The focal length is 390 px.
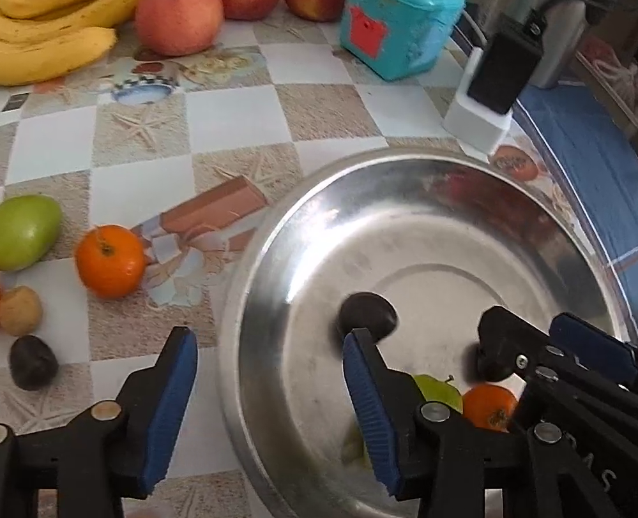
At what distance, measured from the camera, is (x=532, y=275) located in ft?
0.765

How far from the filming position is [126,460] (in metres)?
0.064

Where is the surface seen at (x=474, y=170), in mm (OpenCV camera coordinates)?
(99, -54, 228)

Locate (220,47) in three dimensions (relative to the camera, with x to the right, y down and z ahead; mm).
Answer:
(-80, -180, 292)

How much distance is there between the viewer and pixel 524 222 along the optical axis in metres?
0.233

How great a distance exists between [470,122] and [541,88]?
0.610 feet

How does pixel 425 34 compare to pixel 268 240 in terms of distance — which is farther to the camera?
pixel 425 34

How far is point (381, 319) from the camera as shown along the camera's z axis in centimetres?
18.5

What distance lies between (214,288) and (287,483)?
104mm

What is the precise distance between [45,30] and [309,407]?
1.178 ft

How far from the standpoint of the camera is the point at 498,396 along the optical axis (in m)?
0.167

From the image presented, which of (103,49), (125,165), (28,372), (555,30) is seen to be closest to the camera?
(28,372)

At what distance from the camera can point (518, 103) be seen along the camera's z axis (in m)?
0.333

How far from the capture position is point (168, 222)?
20.9cm

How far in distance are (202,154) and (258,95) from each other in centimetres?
6.9

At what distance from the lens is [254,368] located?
6.44 inches

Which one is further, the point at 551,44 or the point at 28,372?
the point at 551,44

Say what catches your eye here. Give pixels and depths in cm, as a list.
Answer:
- checked tabletop [144, 141]: 23.1 cm
